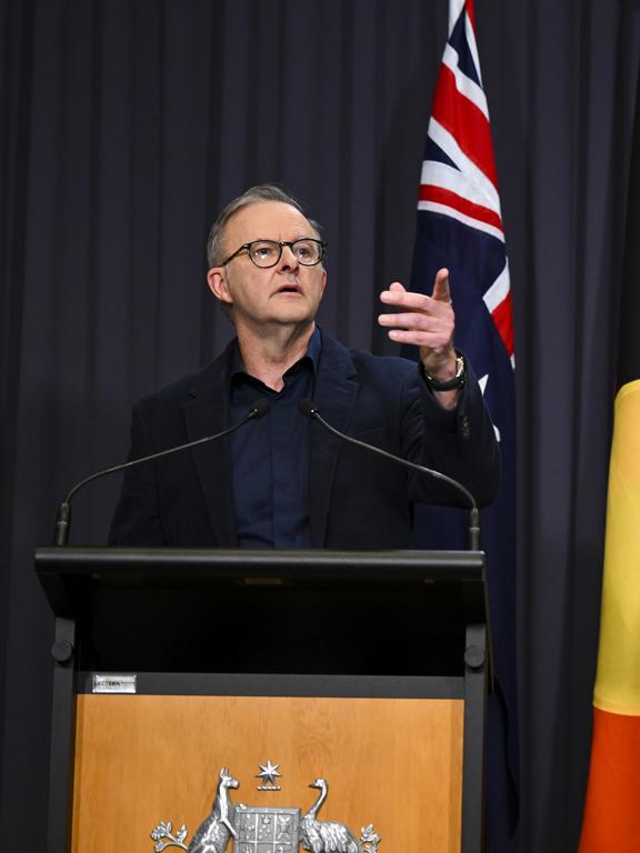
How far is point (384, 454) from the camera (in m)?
4.332
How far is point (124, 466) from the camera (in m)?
4.451
